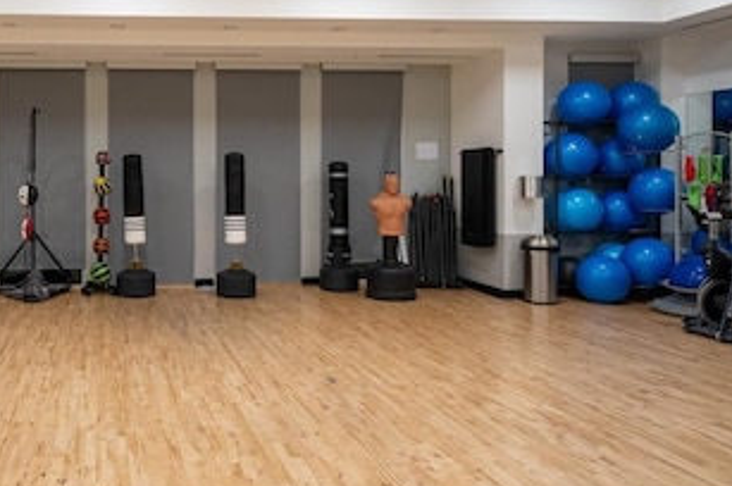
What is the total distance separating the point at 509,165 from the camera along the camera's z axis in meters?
8.90

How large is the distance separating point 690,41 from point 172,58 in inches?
231

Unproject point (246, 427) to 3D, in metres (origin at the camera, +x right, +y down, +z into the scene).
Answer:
(-0.65, 0.99, 4.25)

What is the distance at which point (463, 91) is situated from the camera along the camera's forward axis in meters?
9.85

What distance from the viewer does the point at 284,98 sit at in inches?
378

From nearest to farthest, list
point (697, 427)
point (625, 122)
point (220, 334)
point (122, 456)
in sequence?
point (122, 456) < point (697, 427) < point (220, 334) < point (625, 122)

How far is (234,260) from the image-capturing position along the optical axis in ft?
30.6

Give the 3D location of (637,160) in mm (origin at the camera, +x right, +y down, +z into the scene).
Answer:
(2942, -925, 9166)

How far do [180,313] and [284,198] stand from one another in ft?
7.98

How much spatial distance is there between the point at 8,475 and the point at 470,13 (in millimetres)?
6104

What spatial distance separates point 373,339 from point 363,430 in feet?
8.05

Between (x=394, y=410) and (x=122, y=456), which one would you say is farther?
(x=394, y=410)

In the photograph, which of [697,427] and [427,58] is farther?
[427,58]

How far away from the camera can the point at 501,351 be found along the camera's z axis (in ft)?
20.9

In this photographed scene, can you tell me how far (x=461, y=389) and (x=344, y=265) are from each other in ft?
14.1

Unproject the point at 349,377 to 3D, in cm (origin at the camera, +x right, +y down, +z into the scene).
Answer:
(-13, 91, 544)

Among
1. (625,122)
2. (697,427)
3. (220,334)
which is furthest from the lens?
(625,122)

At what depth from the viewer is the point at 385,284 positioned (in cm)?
878

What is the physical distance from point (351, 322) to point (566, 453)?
143 inches

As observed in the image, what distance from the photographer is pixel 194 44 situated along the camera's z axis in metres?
8.23

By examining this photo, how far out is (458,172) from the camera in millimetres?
10010

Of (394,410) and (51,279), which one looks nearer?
(394,410)

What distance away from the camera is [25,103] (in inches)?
347
